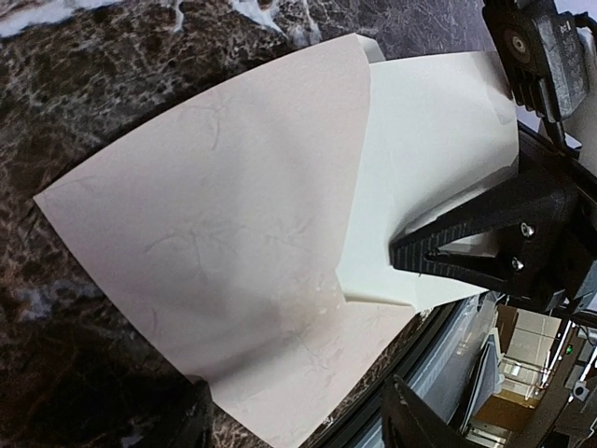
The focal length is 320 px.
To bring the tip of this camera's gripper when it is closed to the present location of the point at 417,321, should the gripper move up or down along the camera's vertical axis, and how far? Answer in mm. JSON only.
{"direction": "down", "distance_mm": 20}

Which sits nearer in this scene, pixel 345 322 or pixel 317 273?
pixel 317 273

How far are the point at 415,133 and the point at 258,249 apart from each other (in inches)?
3.23

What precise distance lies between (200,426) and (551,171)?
16.5 centimetres

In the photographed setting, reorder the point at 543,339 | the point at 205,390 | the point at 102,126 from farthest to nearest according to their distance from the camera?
the point at 543,339 > the point at 205,390 > the point at 102,126

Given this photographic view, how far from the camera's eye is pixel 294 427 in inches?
5.15

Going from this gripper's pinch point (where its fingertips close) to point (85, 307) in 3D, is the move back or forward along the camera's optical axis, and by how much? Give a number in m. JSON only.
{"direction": "back", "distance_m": 0.028}

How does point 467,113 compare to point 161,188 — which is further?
point 467,113

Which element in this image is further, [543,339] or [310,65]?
[543,339]

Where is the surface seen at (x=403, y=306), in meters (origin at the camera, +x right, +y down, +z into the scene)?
(0.069, 0.049, 0.183)

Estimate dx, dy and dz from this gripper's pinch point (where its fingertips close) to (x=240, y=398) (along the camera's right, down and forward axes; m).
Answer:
(-0.021, 0.009, 0.011)

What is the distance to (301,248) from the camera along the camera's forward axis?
0.366 ft

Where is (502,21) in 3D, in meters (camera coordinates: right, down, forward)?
(0.082, -0.078, 0.087)

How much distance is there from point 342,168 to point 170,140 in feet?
0.22

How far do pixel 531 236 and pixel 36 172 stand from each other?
0.18 metres

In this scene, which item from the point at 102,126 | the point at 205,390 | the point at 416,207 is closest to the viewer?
the point at 102,126

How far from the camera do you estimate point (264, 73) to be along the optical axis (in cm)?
8.9

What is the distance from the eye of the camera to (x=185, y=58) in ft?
0.23

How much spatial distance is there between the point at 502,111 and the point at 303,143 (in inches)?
3.52

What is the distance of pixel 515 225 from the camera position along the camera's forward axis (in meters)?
0.12

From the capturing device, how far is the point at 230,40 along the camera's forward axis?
0.08 metres

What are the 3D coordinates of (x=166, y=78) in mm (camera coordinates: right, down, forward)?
(-31, -36, 69)

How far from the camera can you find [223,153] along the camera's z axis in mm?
85

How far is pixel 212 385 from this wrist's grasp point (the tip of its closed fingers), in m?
0.03

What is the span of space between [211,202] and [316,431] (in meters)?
0.14

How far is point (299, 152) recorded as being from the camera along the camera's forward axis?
10.3cm

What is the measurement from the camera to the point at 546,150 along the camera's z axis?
12.0cm
